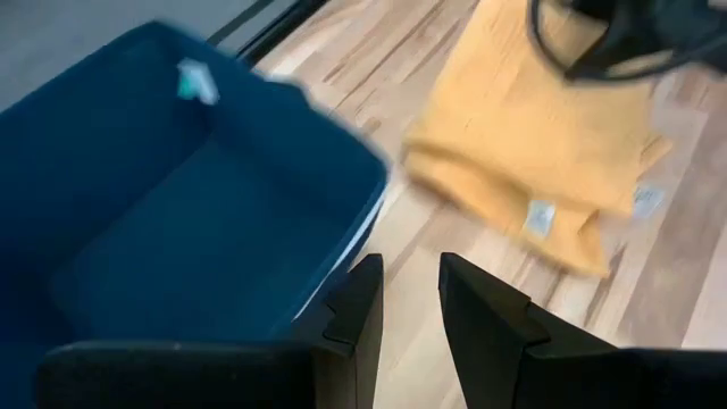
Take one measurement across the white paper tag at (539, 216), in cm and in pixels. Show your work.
Real size ≈ 3.5 cm
Edge pixels: (536, 235), (543, 201)
Size in pixels = √((543 − 536)² + (235 − 201)²) = 35 px
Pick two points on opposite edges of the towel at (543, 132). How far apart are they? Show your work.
Real size ≈ 20.5 cm
Edge pixels: (441, 74), (636, 185)
Size in pixels = √((636 − 441)² + (185 − 74)²) = 224 px
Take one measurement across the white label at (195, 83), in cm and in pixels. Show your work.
Real size ≈ 4.7 cm
Edge pixels: (187, 59), (203, 103)
Size in pixels = √((203 − 187)² + (103 − 59)²) = 47 px
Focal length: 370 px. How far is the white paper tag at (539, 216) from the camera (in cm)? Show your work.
Distance = focal length × real size / size in pixels = 370 × 3.5 / 35 = 37.0 cm
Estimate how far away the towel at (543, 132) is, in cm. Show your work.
Distance = focal length × real size / size in pixels = 370 × 20.5 / 224 = 33.9 cm
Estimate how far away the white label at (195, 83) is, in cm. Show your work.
Distance = focal length × real size / size in pixels = 370 × 4.7 / 47 = 37.0 cm
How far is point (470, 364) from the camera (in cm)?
7.8
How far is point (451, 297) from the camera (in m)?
0.09
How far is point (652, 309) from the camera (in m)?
0.32
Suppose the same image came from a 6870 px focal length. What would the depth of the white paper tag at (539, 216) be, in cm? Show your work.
Distance = focal length × real size / size in pixels = 6870 × 3.5 / 35 = 687.0 cm
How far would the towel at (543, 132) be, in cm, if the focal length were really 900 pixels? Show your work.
Distance = focal length × real size / size in pixels = 900 × 20.5 / 224 = 82.4 cm
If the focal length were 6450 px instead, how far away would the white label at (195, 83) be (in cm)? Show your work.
Distance = focal length × real size / size in pixels = 6450 × 4.7 / 47 = 645.0 cm
